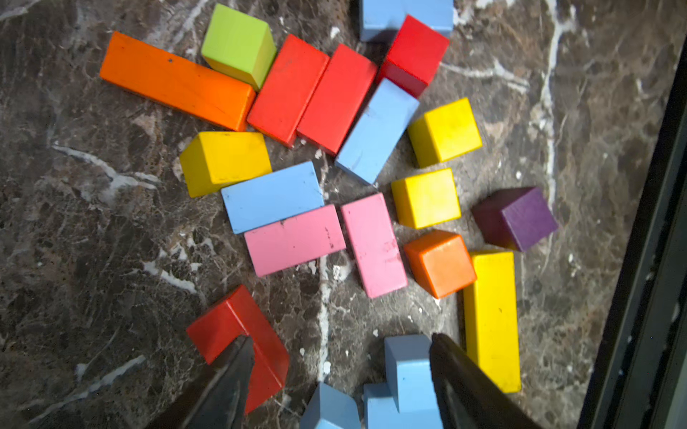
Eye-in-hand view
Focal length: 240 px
Pushing a blind up over this picture from the bottom, which disappears first: the red block at pixel (241,326) or the blue cube at pixel (331,407)?
the blue cube
From the wrist camera's view, on which side of the gripper, left or right, could another object sit while sharing the red block at pixel (241,326)'s side?
left
To measure how far the red block at pixel (241,326) is from the gripper, holding the tape's zero end at the gripper, which way would the tape run as seen from the camera, right or left?
left
